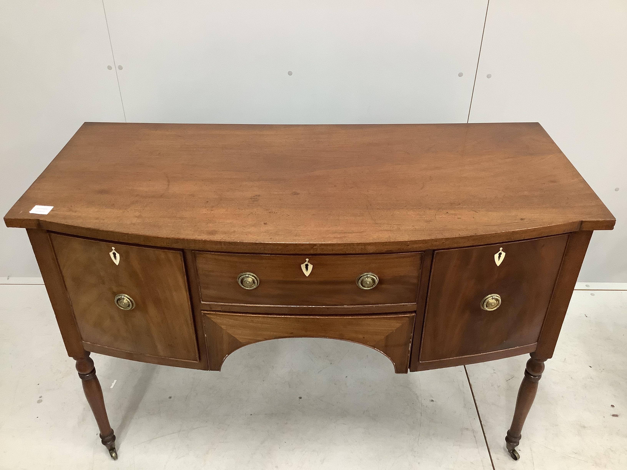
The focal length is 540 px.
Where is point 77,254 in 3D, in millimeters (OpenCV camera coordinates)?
(-480, 39, 1094)

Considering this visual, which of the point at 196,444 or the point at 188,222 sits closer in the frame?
the point at 188,222

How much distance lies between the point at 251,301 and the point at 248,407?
23.8 inches

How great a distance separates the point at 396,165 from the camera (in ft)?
4.03

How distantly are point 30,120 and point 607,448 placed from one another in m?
1.93

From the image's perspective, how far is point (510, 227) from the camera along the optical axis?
1017mm

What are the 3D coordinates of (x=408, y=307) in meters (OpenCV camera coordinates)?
(0.20, 0.15, 1.12)

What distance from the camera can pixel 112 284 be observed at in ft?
3.68

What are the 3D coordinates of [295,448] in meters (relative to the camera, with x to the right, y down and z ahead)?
(-0.05, 0.58, 1.47)

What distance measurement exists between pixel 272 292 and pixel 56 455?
85 cm

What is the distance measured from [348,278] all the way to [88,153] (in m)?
0.70

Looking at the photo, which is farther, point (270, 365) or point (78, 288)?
point (270, 365)

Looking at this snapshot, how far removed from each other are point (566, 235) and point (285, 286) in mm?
569

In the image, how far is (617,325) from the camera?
1.83 meters

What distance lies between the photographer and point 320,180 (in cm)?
118

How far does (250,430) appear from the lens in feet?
4.97

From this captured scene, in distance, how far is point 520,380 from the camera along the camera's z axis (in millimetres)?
1654

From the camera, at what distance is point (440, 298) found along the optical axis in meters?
1.10

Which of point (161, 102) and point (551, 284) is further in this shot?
point (161, 102)

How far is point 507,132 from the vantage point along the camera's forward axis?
136 cm

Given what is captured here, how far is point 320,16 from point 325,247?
0.78m
